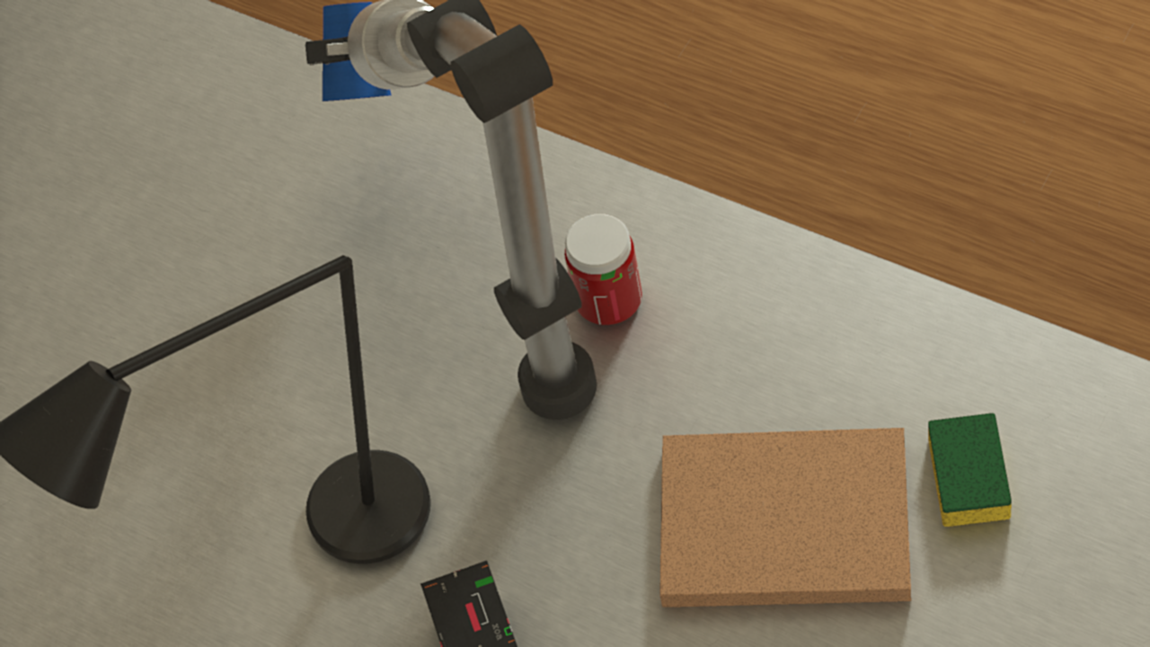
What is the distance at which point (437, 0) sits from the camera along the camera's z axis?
142.68 inches

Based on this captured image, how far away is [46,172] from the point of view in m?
2.661

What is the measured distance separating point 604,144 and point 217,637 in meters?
1.283

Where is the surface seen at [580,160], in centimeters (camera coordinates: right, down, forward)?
(0.6, -16.5, 258.6)

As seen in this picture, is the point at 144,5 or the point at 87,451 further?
the point at 144,5

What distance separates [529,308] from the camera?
227.9 centimetres

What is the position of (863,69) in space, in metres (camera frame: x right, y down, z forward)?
(0.391, -0.344, 3.465)

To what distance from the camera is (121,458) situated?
2457 millimetres

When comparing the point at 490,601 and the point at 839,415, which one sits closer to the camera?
the point at 490,601

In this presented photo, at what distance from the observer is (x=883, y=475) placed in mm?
2319

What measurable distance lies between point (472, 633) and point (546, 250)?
0.340 m

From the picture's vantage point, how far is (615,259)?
2390mm

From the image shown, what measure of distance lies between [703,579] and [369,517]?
32.0 cm

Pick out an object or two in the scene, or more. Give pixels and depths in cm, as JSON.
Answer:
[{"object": "sponge", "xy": [969, 469], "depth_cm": 230.3}]

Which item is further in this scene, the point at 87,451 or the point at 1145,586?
the point at 1145,586

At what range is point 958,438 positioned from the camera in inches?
91.42

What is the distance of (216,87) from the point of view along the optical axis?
2.696 m

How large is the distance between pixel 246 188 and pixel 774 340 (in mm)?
576
